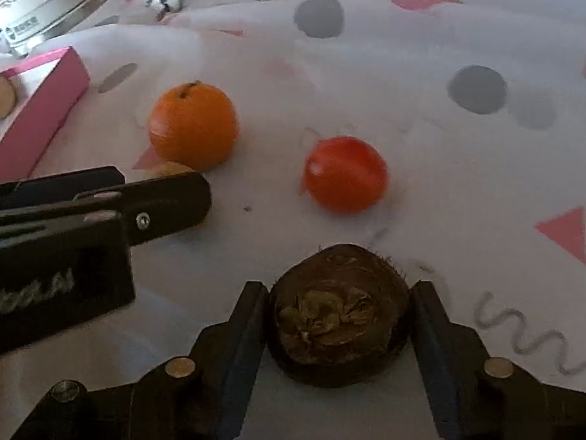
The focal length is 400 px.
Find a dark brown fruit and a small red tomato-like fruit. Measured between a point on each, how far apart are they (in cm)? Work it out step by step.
Dark brown fruit: at (337, 310), depth: about 9.9 cm
Small red tomato-like fruit: at (344, 173), depth: about 13.6 cm
Difference across the image: about 3.6 cm
Depth difference = 13.6 - 9.9 = 3.7 cm
Distance = sqrt(difference across the image^2 + depth difference^2) = sqrt(3.6^2 + 3.7^2) = 5.2 cm
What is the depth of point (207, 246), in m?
0.141
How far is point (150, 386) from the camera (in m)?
0.067
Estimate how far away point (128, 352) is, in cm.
11.4
